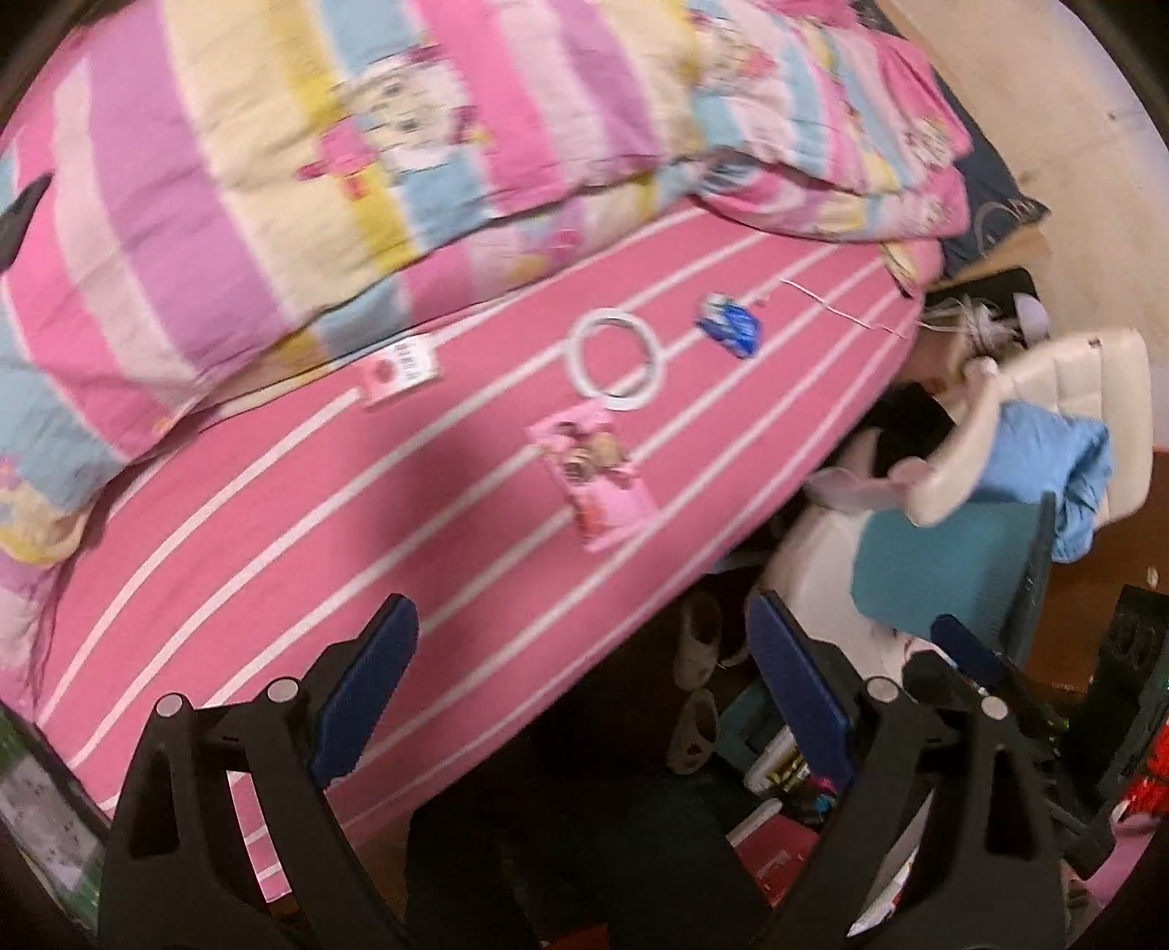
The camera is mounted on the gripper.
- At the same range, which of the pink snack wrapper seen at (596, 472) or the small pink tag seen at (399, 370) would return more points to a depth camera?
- The pink snack wrapper.
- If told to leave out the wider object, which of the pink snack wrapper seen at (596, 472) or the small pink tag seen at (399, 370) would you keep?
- The small pink tag.
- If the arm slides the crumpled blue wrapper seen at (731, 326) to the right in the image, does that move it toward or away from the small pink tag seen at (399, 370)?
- Away from.
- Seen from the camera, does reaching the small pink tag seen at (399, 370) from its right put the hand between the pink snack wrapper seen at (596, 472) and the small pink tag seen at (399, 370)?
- Yes.
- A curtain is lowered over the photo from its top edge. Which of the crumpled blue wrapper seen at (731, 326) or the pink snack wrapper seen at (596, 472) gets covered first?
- The crumpled blue wrapper.
